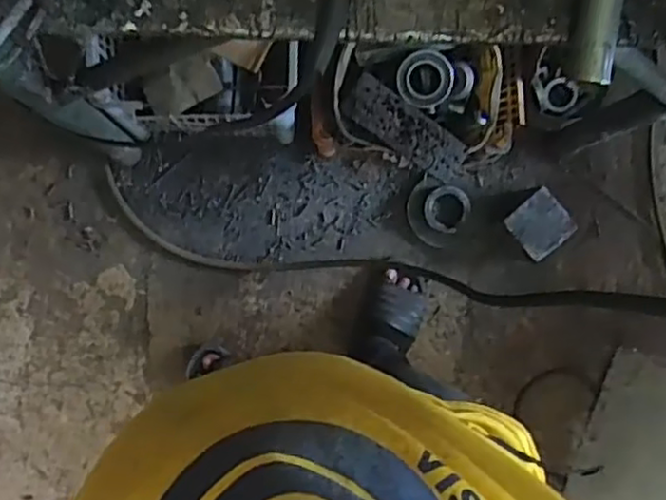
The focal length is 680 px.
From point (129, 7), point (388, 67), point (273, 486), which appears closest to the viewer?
point (273, 486)

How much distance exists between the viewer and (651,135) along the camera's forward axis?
124.8cm

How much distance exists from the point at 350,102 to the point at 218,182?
1.012ft

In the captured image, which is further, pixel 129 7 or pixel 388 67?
pixel 388 67

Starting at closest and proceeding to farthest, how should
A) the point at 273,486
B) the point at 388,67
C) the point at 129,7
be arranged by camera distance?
1. the point at 273,486
2. the point at 129,7
3. the point at 388,67

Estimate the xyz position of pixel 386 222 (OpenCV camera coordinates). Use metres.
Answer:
(0.097, -0.050, 1.248)

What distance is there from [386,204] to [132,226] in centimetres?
45.9

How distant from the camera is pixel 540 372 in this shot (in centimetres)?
127.2

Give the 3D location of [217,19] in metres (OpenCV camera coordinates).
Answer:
(-0.064, -0.127, 0.378)

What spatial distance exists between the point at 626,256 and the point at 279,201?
64.9 centimetres

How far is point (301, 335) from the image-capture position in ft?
4.135

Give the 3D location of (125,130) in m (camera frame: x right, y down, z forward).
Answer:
(-0.309, -0.178, 1.026)

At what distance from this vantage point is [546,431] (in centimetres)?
126.1

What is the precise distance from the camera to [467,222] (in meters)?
1.216

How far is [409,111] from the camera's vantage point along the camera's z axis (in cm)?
106.4

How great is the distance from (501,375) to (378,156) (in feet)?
1.526

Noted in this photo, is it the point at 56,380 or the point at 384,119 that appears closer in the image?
the point at 384,119

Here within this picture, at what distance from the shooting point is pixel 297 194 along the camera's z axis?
124.4 centimetres

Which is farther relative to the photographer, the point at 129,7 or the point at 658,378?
the point at 658,378

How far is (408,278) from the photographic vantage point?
48.53 inches

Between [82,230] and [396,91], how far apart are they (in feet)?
1.998

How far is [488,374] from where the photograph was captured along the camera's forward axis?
126.7 cm

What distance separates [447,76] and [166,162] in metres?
0.516
